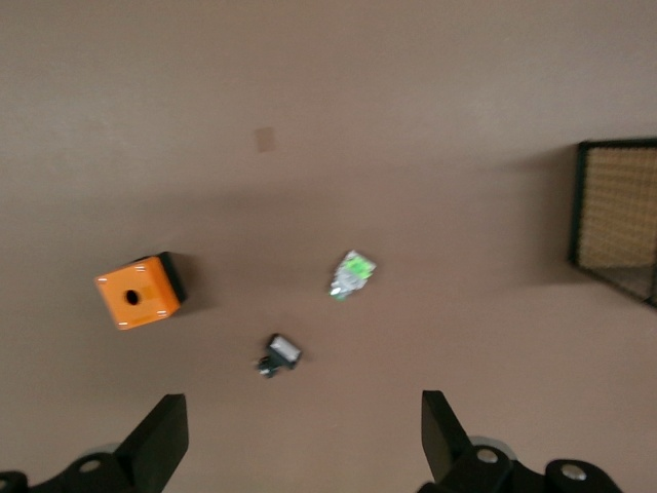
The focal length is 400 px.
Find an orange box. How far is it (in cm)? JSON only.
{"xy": [139, 291], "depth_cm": 50.4}
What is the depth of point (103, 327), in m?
0.593
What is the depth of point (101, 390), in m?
0.623
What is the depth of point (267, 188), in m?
0.523
